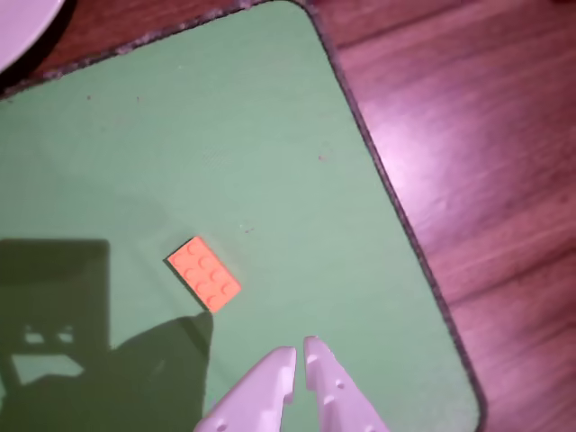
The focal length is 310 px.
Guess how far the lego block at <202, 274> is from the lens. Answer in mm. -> Roughly 154 mm.
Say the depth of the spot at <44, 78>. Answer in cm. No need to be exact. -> That's 16 cm.
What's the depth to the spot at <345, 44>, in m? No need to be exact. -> About 0.18 m.
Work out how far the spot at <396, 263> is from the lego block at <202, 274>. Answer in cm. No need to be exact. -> About 11 cm.
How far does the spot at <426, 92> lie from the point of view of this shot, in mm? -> 185 mm from the camera.
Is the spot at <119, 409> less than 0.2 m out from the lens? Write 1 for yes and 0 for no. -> 1
